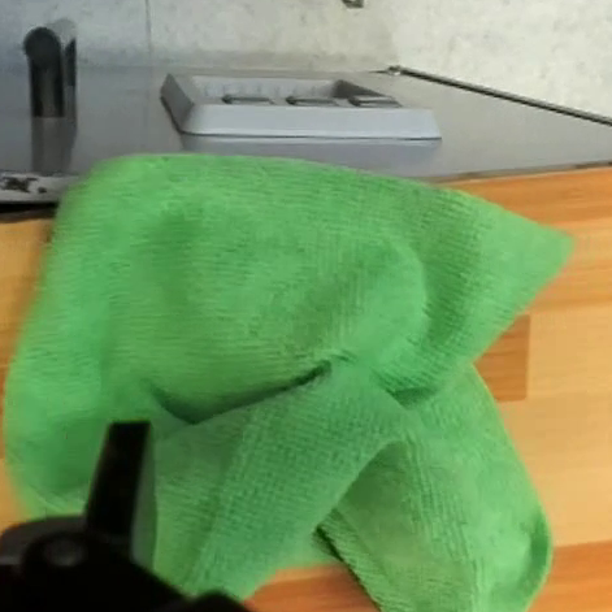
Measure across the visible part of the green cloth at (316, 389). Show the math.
True size ≈ 15.7 cm
Edge pixels: (28, 315), (510, 440)
Size in pixels = √((510 - 28)² + (440 - 315)²) = 498 px
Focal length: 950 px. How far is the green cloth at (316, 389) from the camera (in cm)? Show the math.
Distance from the camera = focal length × true size / size in pixels = 950 × 15.7 / 498 = 29.9 cm
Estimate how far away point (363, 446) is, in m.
0.259
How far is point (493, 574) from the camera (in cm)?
30.5
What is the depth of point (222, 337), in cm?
28.1
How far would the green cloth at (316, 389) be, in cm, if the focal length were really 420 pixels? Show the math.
Distance from the camera = focal length × true size / size in pixels = 420 × 15.7 / 498 = 13.2 cm
